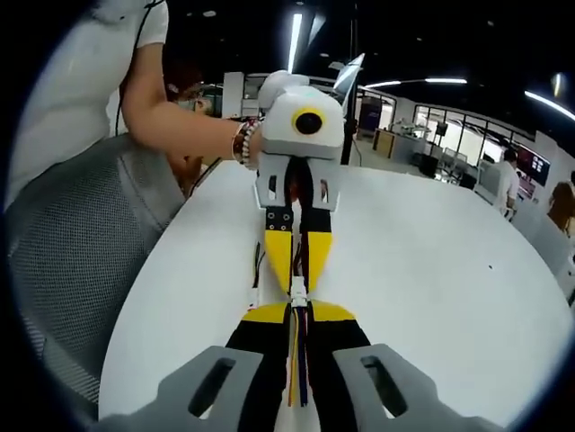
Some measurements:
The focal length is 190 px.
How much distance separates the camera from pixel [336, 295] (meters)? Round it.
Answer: Roughly 0.19 meters.
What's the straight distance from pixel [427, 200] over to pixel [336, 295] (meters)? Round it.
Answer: Roughly 0.44 meters.
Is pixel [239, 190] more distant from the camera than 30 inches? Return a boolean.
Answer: False
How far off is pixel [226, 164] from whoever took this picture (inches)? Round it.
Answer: Roughly 21 inches.
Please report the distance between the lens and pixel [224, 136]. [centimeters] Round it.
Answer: Roughly 24 centimeters.
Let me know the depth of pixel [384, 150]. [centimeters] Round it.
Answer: Roughly 440 centimeters.
